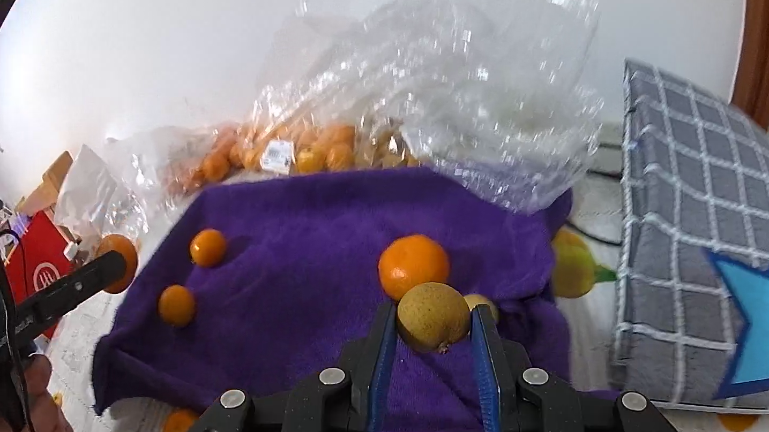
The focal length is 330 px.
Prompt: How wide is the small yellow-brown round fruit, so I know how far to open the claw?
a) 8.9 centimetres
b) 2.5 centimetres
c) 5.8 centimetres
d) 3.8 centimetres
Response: b)

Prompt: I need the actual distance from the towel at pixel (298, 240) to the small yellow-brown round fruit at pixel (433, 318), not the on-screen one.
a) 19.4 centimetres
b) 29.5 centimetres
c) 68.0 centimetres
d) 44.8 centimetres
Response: a)

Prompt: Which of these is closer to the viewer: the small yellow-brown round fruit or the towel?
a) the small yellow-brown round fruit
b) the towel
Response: a)

